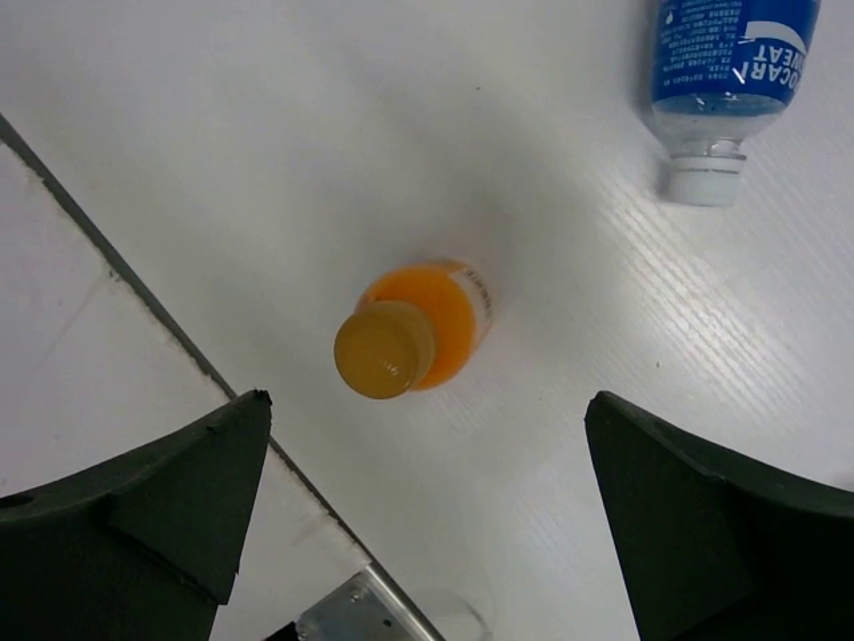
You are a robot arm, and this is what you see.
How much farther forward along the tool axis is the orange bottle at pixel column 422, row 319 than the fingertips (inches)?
approx. 2.7 inches
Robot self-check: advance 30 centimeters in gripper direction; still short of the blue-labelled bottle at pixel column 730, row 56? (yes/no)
no
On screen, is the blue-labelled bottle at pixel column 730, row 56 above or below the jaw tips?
above
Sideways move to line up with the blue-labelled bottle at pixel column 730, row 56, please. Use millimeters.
right by 124 millimeters
